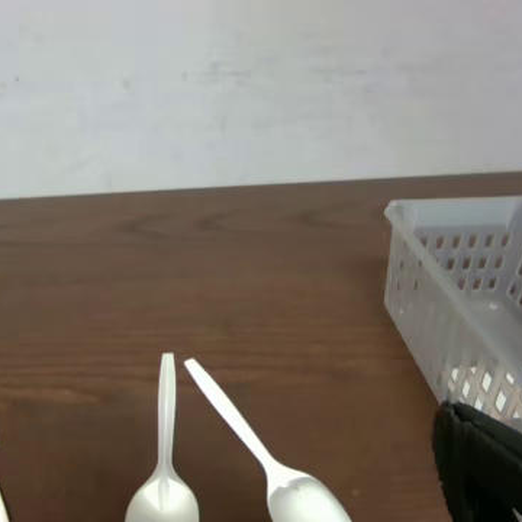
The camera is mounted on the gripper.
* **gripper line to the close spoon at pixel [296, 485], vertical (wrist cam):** 0.149 metres down
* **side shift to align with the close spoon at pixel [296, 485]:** 0.048 metres right
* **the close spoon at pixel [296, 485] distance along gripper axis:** 0.105 metres
